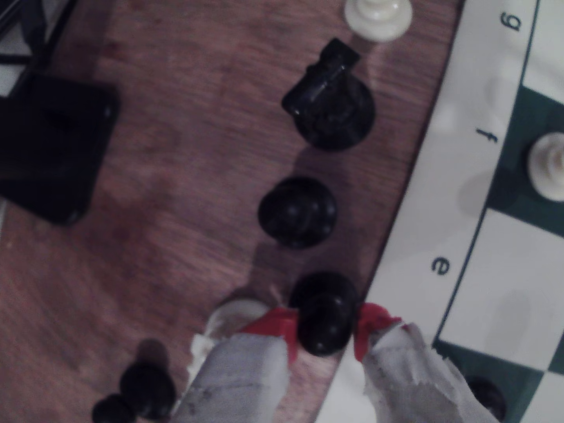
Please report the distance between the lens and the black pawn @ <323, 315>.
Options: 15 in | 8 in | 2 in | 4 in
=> 4 in
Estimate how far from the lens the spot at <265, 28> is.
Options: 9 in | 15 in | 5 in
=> 5 in
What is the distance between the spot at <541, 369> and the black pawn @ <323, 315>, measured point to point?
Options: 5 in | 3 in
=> 3 in
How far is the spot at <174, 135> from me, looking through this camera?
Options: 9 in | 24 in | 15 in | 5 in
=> 5 in
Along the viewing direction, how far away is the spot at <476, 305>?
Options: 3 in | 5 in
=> 5 in
